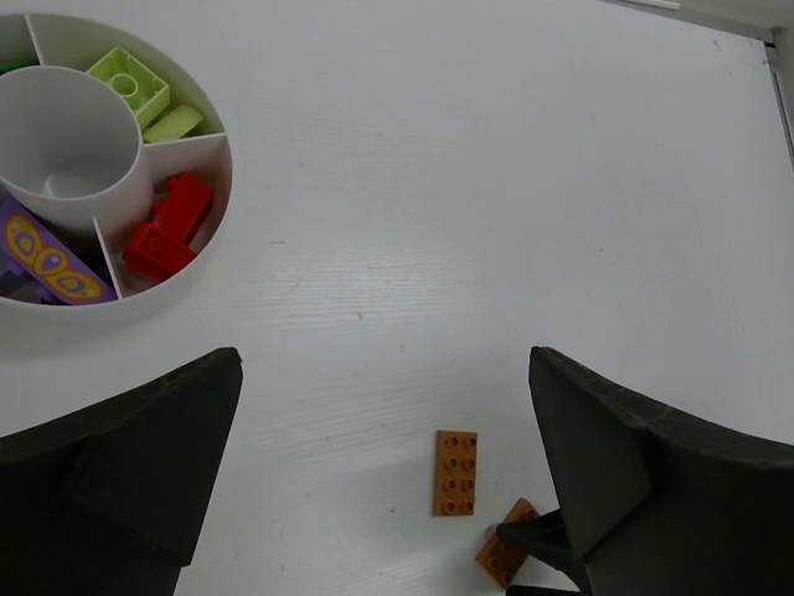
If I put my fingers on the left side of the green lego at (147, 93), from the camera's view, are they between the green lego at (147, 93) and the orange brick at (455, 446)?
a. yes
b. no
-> b
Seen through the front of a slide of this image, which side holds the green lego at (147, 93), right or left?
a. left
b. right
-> a
